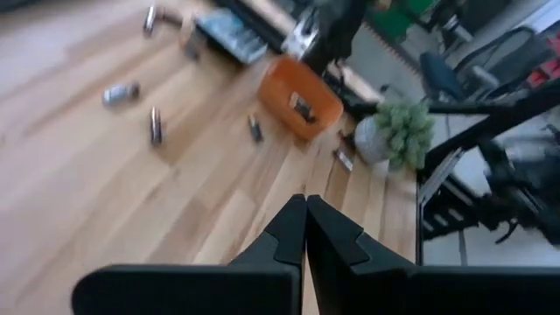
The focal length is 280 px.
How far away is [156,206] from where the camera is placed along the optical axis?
0.335 metres

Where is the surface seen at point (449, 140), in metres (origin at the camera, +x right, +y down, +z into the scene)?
(0.377, -0.044, 0.634)

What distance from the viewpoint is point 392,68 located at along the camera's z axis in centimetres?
318.9

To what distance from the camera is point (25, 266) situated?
0.251 meters

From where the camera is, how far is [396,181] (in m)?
0.633

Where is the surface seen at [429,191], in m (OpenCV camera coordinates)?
(0.338, 0.072, 0.646)

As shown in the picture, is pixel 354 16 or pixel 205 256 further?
pixel 354 16

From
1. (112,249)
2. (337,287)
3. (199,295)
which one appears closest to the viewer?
(199,295)

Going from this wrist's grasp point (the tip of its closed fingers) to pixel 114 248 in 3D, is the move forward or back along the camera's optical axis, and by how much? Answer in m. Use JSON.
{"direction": "forward", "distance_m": 0.183}

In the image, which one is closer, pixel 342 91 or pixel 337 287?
pixel 337 287

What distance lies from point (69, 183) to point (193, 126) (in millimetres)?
171

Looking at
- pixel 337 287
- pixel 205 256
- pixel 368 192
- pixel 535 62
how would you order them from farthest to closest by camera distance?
1. pixel 535 62
2. pixel 368 192
3. pixel 205 256
4. pixel 337 287

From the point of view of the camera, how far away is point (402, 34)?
10.616 ft

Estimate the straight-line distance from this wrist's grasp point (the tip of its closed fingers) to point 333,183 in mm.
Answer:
420

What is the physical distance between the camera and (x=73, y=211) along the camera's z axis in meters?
0.289

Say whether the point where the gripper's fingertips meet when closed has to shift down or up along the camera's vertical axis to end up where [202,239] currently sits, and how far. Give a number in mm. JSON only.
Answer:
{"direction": "down", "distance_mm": 78}

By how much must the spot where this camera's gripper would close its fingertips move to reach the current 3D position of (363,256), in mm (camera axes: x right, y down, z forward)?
(8, 2, -48)

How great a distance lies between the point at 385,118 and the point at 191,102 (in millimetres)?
341

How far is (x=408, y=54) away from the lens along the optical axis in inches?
131.04

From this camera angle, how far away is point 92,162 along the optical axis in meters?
0.322

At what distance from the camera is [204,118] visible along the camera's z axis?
0.436 m

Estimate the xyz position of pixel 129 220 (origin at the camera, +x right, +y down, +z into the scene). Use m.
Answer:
(-0.169, 0.068, 0.313)

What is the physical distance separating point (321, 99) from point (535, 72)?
7.825 ft

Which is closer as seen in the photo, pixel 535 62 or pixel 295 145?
pixel 295 145

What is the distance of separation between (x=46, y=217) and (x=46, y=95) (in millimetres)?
150

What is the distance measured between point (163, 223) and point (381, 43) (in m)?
3.601

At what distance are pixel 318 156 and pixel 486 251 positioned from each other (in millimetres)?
2367
